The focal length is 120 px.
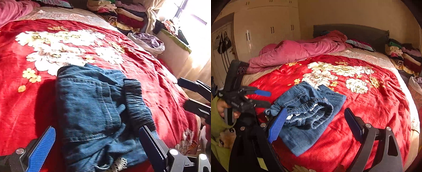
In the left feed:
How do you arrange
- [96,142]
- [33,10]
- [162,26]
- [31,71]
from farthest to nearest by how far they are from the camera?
[162,26] → [33,10] → [31,71] → [96,142]

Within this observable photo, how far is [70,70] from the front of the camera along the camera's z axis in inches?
7.74

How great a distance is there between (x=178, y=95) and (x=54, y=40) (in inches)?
19.90

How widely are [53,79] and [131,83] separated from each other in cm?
15.3

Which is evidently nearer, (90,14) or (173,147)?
(173,147)

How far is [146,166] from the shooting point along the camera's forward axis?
0.171 meters

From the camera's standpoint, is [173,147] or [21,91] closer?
[21,91]

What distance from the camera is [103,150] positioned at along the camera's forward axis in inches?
4.95

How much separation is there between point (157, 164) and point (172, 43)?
1.957 meters

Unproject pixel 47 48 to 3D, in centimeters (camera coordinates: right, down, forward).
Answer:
(-16.3, -11.4, 29.8)

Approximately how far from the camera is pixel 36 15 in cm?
65.6

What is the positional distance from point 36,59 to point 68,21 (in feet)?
1.661

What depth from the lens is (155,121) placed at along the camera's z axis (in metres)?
0.249

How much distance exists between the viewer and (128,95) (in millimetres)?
194

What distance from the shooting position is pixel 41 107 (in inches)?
6.60

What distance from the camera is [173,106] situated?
12.76 inches

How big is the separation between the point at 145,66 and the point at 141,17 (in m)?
1.714

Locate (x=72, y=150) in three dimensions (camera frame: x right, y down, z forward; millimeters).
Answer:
(-39, 77, 120)

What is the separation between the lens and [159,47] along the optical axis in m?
1.459

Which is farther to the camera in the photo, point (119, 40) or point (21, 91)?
point (119, 40)

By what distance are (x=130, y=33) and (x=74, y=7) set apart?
932mm

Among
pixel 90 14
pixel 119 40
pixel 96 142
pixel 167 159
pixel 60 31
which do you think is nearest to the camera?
pixel 167 159

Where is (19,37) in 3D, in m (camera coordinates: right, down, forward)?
(-0.261, -0.160, 0.268)
